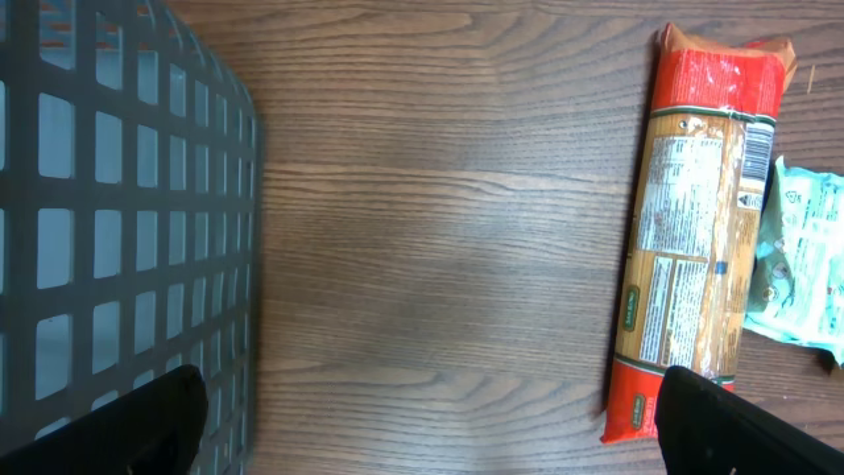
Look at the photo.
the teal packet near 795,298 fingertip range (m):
0.32
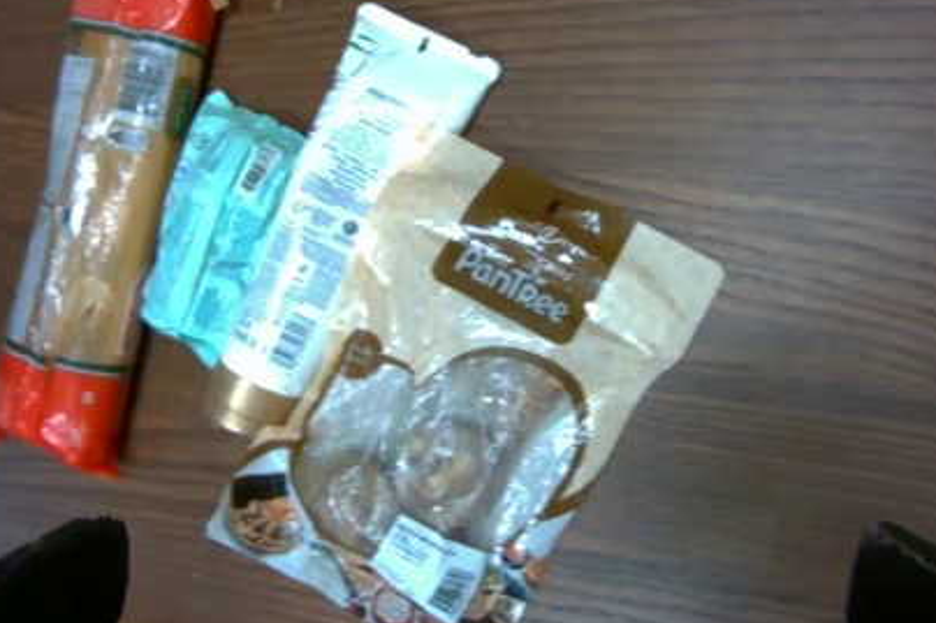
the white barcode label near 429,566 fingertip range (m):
0.26
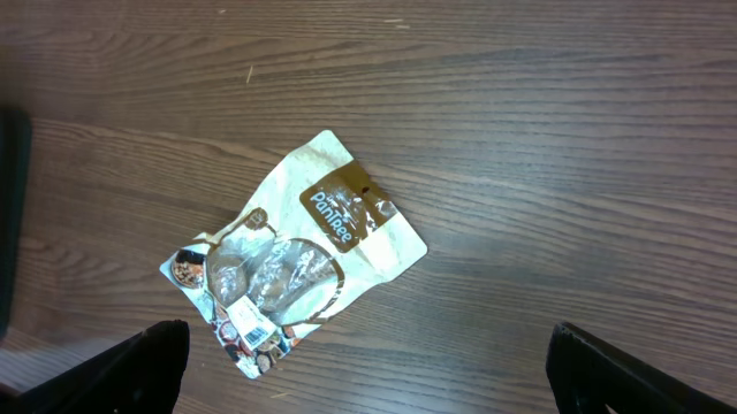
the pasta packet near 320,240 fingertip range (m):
0.26
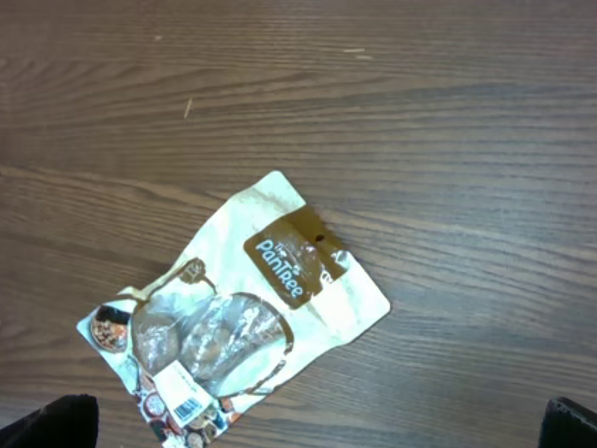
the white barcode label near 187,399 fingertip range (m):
0.32
